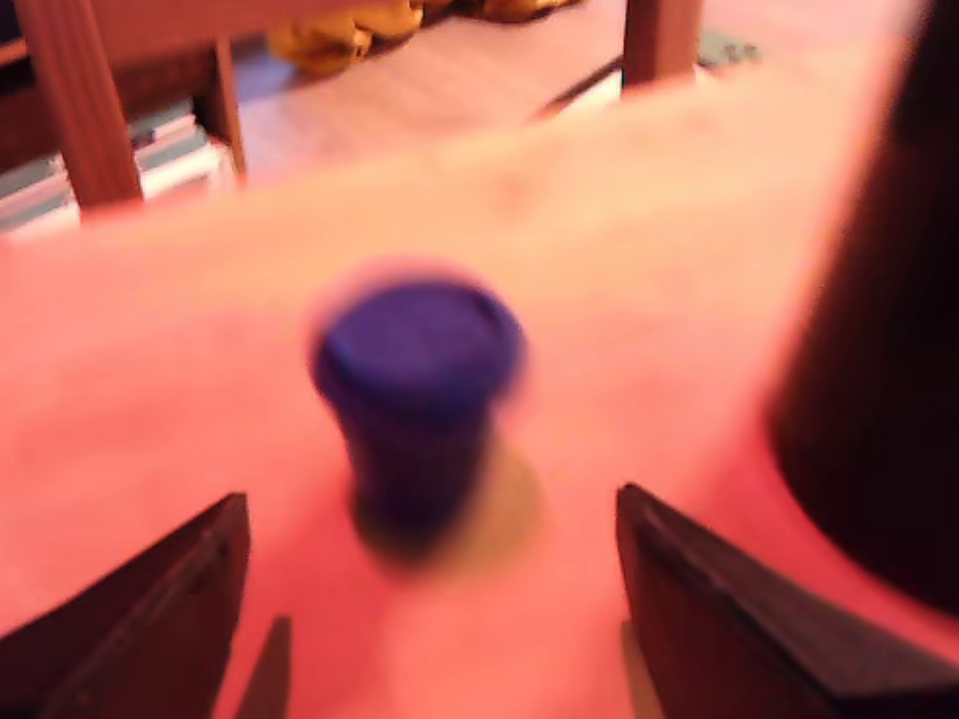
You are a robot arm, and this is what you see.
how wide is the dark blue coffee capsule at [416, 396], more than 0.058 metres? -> no
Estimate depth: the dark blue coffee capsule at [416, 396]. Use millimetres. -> 134 millimetres
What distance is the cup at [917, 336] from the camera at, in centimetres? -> 13.2 centimetres
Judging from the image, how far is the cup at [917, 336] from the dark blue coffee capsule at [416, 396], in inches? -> 3.0 inches
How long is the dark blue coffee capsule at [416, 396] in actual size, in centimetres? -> 4.5 centimetres
